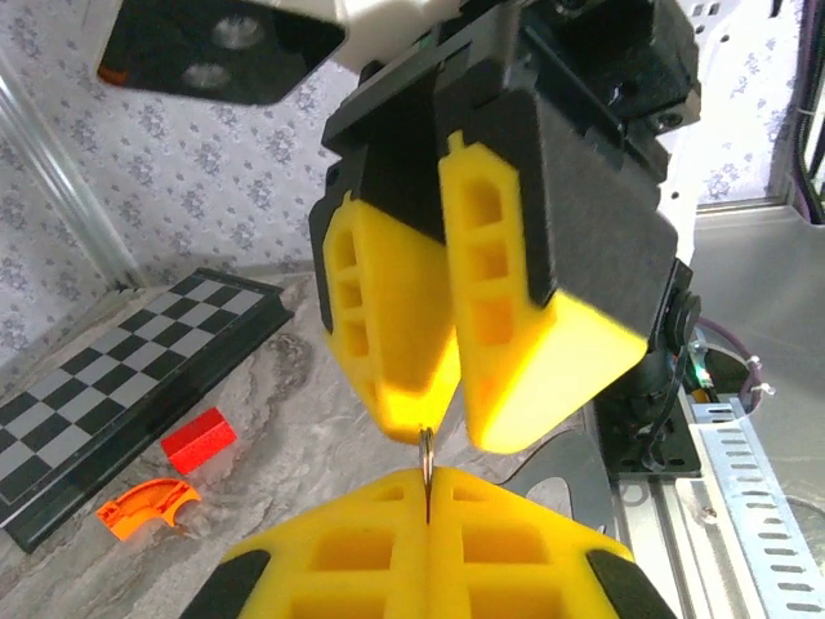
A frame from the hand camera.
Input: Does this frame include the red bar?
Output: yes
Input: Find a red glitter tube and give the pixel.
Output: I can't see the red glitter tube here.
